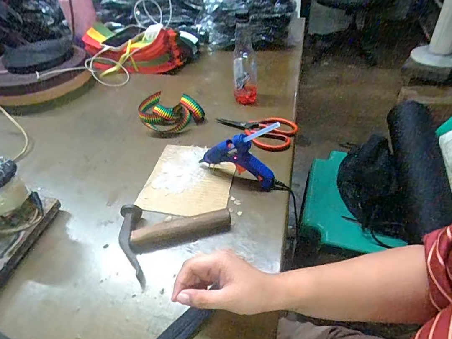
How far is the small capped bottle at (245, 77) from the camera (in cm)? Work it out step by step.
Opposite edges: (244, 51), (245, 105)
Actual size ≈ 12.7 cm
Size in pixels = √((245 - 244)² + (105 - 51)²) = 54 px
Focal length ≈ 300 px
Distance from the camera = focal length · actual size / size in pixels = 300 · 12.7 / 54 = 70.6 cm
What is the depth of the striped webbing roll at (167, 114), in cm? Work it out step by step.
Opposite edges: (138, 113), (205, 113)
Actual size ≈ 15.2 cm
Size in pixels = 205 - 138 = 67 px
Distance from the camera = focal length · actual size / size in pixels = 300 · 15.2 / 67 = 68.1 cm
